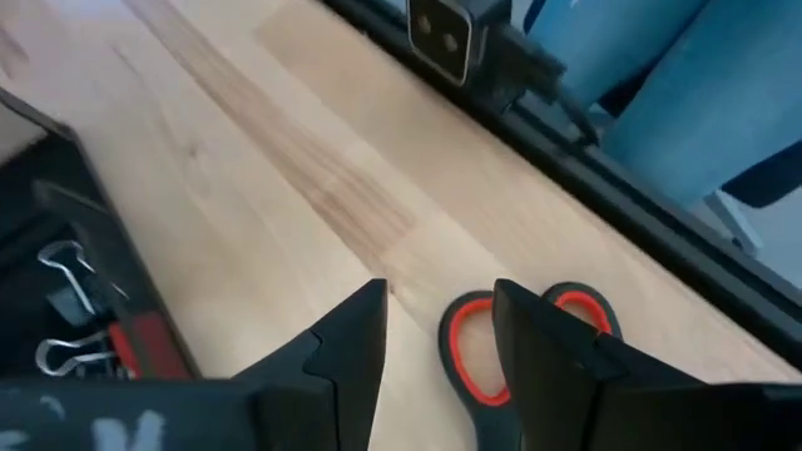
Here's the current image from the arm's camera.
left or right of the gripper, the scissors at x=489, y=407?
For alignment with the scissors at x=489, y=407, the direction of travel is right.
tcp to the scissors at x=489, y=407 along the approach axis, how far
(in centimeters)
Only counting the approach direction, the scissors at x=489, y=407 is forward of the fingertip plane by 2.8 cm.
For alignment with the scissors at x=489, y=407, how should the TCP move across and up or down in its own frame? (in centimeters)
The alignment correction needed for the scissors at x=489, y=407 in the gripper's frame is 2.3 cm right and 6.4 cm down.
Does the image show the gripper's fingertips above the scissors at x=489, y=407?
Yes.
